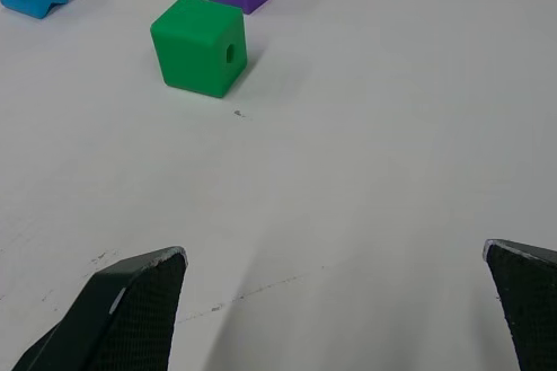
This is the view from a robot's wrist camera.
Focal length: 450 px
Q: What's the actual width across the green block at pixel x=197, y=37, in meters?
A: 0.04 m
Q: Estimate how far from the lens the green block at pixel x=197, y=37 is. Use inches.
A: 7 in
